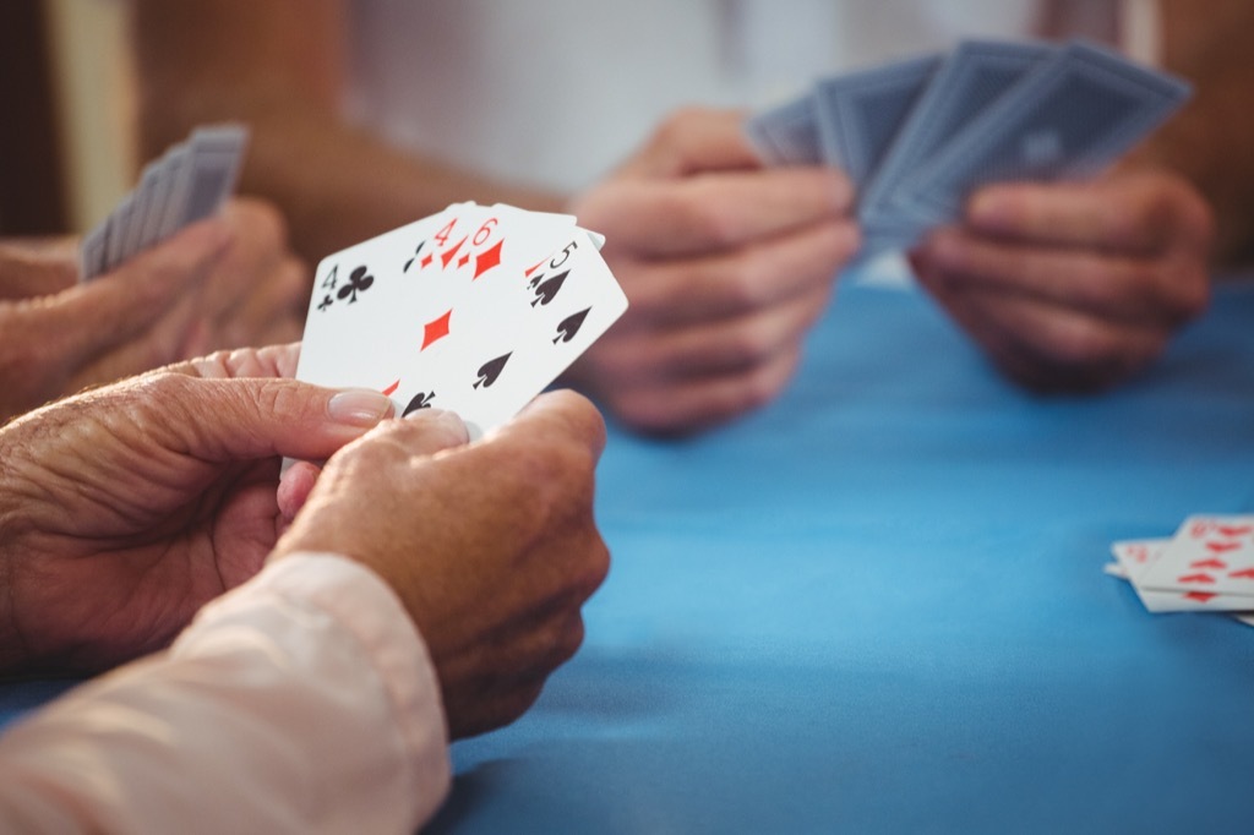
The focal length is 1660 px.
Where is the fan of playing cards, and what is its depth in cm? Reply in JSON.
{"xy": [964, 127], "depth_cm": 60.3}
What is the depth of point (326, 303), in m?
0.451
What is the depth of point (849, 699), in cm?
39.3
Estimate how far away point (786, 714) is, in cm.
38.8
